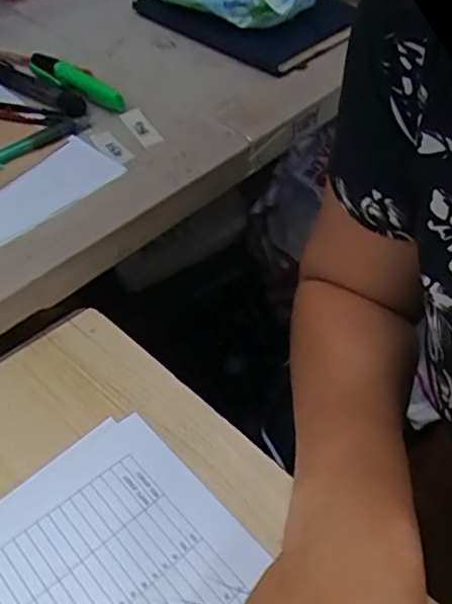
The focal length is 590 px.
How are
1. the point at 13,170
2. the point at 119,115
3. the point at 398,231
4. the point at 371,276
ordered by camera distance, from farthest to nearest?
1. the point at 119,115
2. the point at 13,170
3. the point at 371,276
4. the point at 398,231

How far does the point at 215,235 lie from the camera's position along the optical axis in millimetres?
808

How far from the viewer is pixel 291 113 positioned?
51.1 cm

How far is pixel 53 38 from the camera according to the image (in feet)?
2.32

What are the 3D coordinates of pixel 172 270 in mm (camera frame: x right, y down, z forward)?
(-72, -43, 796)

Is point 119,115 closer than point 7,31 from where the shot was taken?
Yes

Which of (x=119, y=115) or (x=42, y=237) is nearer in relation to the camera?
(x=42, y=237)

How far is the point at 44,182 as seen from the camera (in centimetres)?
47.6

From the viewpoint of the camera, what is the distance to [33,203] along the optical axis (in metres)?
0.48

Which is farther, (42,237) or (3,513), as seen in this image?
(42,237)

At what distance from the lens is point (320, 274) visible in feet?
1.32

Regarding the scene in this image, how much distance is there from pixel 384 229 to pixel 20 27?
1.782ft

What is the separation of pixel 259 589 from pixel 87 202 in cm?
28.5

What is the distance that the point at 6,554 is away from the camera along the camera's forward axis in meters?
0.32

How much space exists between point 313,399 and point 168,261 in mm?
489

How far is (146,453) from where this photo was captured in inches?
14.28

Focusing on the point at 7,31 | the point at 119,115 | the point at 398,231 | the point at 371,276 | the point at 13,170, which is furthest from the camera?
the point at 7,31

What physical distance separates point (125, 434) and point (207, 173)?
0.21 m

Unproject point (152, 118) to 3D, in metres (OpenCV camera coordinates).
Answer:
(-0.065, -0.160, 0.511)

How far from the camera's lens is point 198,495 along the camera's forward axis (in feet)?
1.14

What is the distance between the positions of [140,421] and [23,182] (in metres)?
0.22

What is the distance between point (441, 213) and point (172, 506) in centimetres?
21.9

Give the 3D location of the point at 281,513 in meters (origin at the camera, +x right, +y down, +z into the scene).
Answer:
(0.033, 0.123, 0.345)
